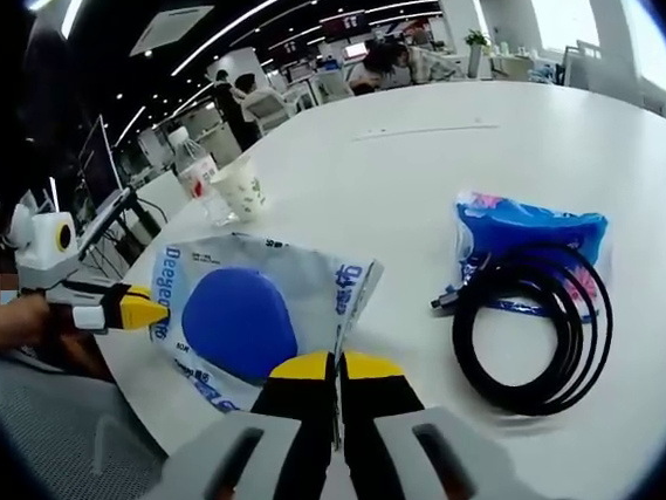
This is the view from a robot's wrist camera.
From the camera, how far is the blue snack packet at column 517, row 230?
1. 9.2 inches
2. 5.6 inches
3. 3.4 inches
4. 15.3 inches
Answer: 2
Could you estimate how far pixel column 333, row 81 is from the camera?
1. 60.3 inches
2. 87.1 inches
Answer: 2
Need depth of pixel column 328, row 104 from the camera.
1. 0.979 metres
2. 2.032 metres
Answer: 1
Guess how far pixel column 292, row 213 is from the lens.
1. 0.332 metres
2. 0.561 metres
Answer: 1
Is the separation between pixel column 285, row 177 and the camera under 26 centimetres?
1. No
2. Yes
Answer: 1
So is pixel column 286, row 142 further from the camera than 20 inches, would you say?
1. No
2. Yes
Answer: 2
